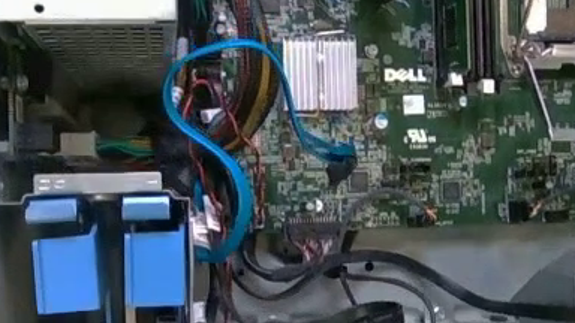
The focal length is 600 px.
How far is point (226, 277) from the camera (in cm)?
35.2
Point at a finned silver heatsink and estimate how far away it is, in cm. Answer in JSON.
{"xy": [318, 63], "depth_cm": 34.9}
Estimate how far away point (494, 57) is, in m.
0.360
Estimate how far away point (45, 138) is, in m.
0.223
